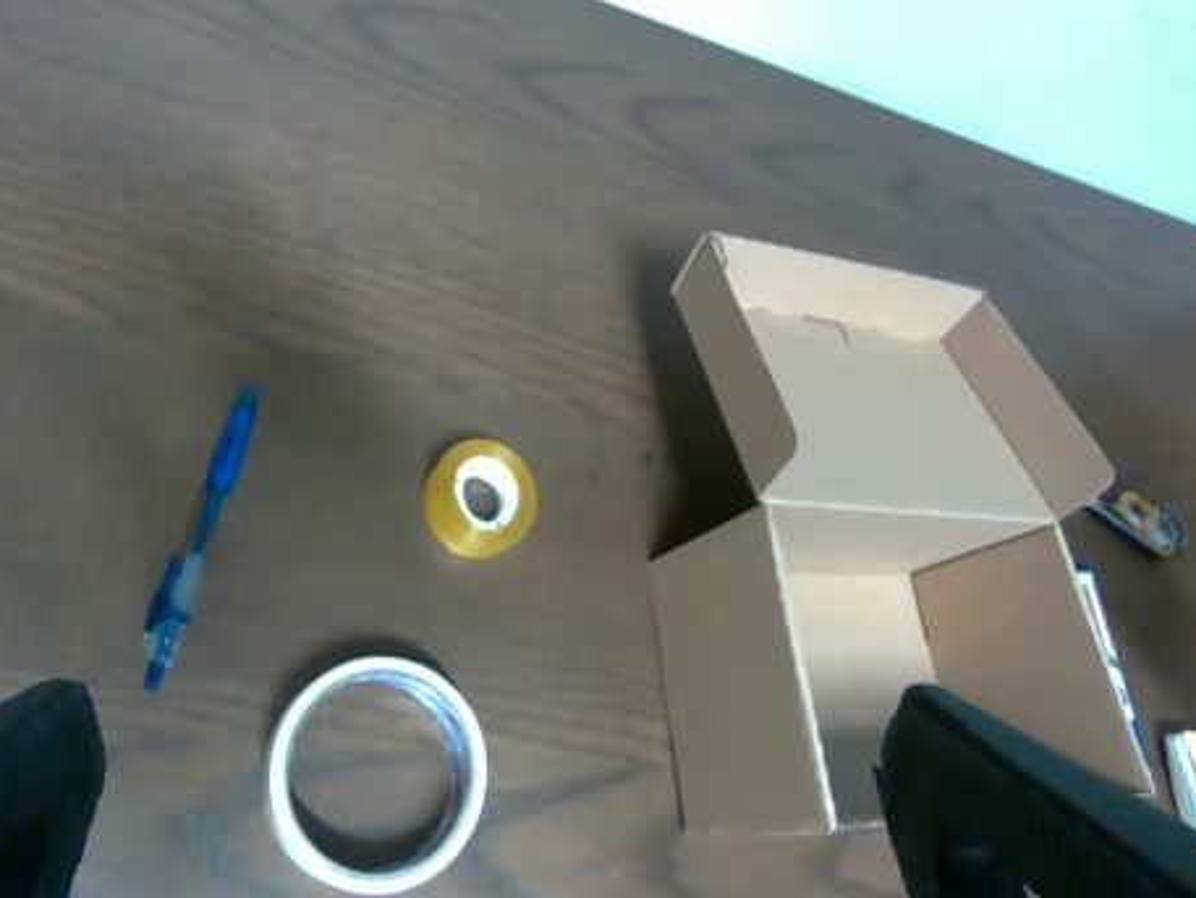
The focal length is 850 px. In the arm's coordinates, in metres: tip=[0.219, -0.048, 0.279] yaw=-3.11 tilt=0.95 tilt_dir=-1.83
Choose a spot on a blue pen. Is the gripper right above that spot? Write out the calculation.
Blue pen: at (168, 611)
Spot straight below the gripper: (211, 798)
Gap right in the image ≈ -0.028 m
Gap up in the image ≈ 0.071 m
Image right, in the arm's axes = (cos(yaw), sin(yaw)) = (cos(-3.11), sin(-3.11)) = (-1.000, -0.032)
Image up, in the arm's axes = (-sin(yaw), cos(yaw)) = (0.032, -1.000)
Move = gap right × image right + gap up × image up = -0.028 × (-1.000, -0.032) + 0.071 × (0.032, -1.000) = (0.030, -0.070) m
Goal = tip + move = (0.219, -0.048) + (0.030, -0.070) = (0.249, -0.118) m
Distance to move = √(0.030² + (-0.070)²) = 0.076 m
Lined up (within 0.02 m)? 0.076 ≥ 0.02, so no
